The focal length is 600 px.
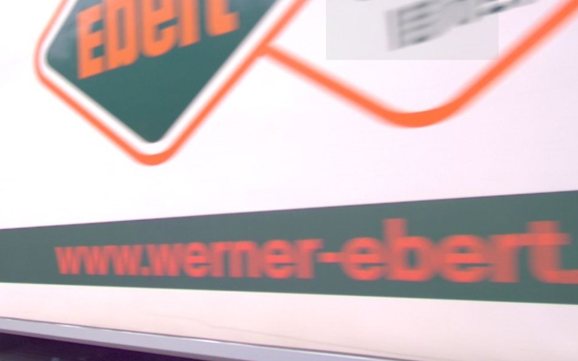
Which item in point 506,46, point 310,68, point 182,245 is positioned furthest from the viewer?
point 182,245

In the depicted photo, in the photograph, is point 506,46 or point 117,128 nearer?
point 506,46

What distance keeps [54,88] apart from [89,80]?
0.90 ft

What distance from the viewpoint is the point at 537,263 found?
1.77m

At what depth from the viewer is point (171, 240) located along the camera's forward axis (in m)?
2.43

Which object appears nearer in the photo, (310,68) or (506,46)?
(506,46)

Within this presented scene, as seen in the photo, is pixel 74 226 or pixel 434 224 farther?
pixel 74 226

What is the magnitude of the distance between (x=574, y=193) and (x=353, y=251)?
660 millimetres

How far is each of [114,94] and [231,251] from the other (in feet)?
2.98

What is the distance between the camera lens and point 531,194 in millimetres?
1803

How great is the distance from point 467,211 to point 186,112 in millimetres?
1168

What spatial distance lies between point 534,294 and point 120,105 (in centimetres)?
176

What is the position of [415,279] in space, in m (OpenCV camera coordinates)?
(0.38, 0.30, 1.94)

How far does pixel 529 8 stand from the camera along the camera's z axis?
6.03 ft

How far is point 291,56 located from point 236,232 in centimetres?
64

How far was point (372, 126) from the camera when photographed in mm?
2038

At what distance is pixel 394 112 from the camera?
2.01 meters

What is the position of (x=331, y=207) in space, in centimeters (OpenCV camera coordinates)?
(14, 9, 209)

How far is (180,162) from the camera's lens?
2476mm

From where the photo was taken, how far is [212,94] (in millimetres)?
2413

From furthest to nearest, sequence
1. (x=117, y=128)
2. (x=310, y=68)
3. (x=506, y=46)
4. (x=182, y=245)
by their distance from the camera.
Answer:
1. (x=117, y=128)
2. (x=182, y=245)
3. (x=310, y=68)
4. (x=506, y=46)

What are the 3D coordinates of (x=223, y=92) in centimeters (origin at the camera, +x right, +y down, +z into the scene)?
(-26, -33, 238)

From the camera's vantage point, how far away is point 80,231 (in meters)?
2.72
